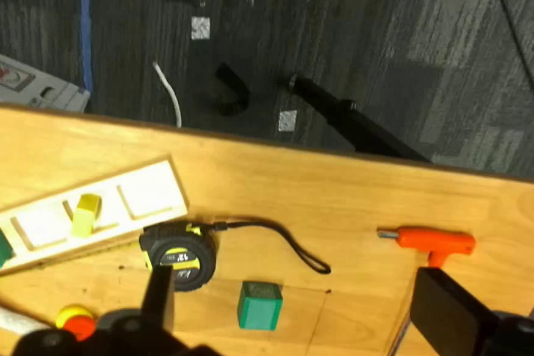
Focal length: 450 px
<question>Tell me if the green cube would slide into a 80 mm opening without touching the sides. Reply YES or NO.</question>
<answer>YES</answer>
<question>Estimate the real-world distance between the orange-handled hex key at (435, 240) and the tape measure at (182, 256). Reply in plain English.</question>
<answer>I'd say 237 mm.</answer>
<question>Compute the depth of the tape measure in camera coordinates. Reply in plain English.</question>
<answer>396 mm, roughly.</answer>
